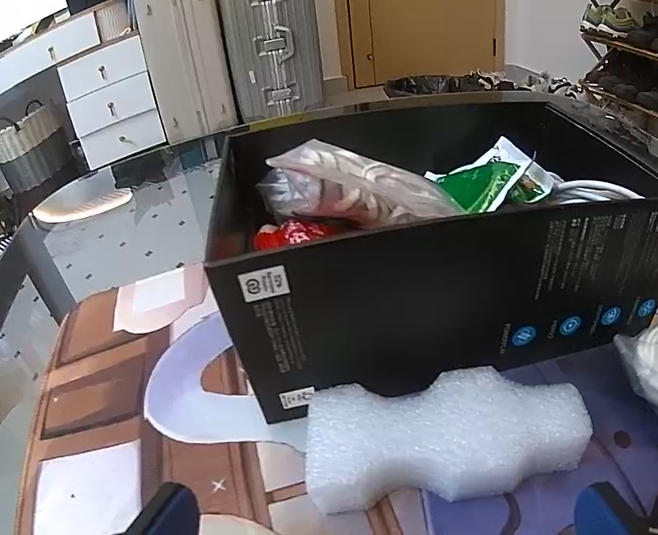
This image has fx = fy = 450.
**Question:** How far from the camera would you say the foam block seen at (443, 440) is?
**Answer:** ~12.2 centimetres

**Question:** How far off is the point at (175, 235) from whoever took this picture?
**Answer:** ~31.0 centimetres

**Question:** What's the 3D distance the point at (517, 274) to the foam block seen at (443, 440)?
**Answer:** ~5.9 centimetres

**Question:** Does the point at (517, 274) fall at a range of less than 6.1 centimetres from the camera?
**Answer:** No

